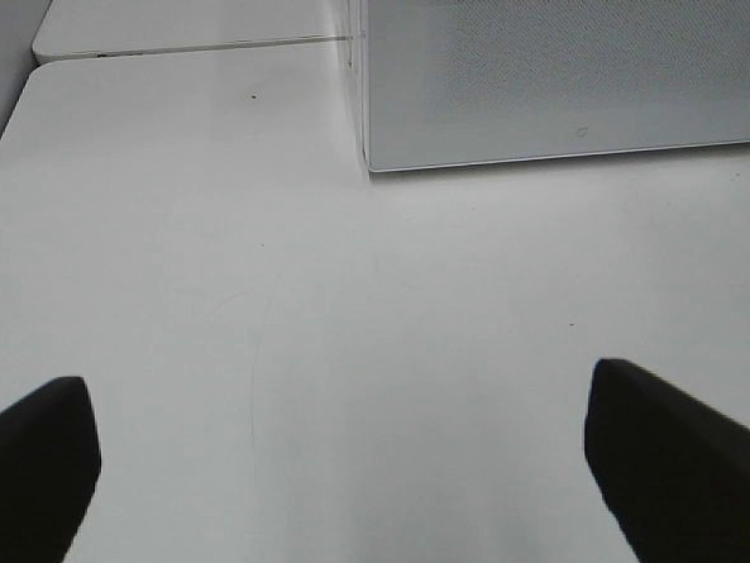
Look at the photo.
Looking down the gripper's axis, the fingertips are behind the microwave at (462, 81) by thirty-eight centimetres.
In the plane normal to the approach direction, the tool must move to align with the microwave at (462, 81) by nine centimetres to the right and four centimetres up.
